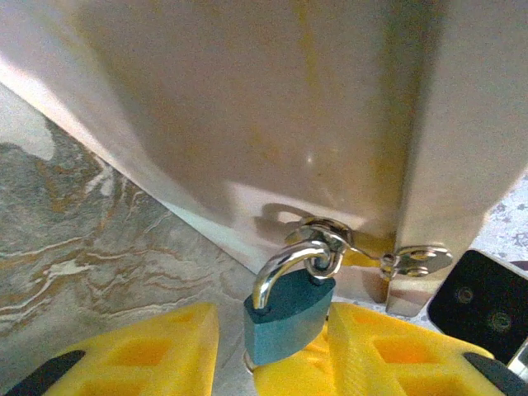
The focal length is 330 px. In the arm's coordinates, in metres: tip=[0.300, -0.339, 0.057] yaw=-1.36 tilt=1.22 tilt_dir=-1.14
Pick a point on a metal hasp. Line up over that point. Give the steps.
Metal hasp: at (330, 242)
Going straight down, the gripper lands at: (272, 320)
Gap right in the picture ≈ 0.005 m
Gap up in the picture ≈ 0.024 m
Picture right, in the arm's axes = (cos(yaw), sin(yaw)) = (cos(-1.36), sin(-1.36)) = (0.209, -0.978)
Picture up, in the arm's axes = (-sin(yaw), cos(yaw)) = (0.978, 0.209)
Move = gap right * picture right + gap up * picture up = 0.005 * (0.209, -0.978) + 0.024 * (0.978, 0.209) = (0.025, 0.000) m
Goal = tip + move = (0.300, -0.339) + (0.025, 0.000) = (0.325, -0.339) m
Length of the move = sqrt(0.025^2 + 0.000^2) = 0.025 m
Lined up already (within 0.02 m)? 0.025 >= 0.02, so no
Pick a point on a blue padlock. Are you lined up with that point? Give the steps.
Blue padlock: at (289, 317)
Going straight down, the gripper lands at: (272, 320)
Gap right in the picture ≈ -0.003 m
Gap up in the picture ≈ 0.005 m
Picture right, in the arm's axes = (cos(yaw), sin(yaw)) = (cos(-1.36), sin(-1.36)) = (0.209, -0.978)
Picture up, in the arm's axes = (-sin(yaw), cos(yaw)) = (0.978, 0.209)
Move = gap right * picture right + gap up * picture up = -0.003 * (0.209, -0.978) + 0.005 * (0.978, 0.209) = (0.004, 0.004) m
Goal = tip + move = (0.300, -0.339) + (0.004, 0.004) = (0.304, -0.335) m
Length of the move = sqrt(0.004^2 + 0.004^2) = 0.006 m
Lined up (within 0.02 m)? 0.006 < 0.02, so yes
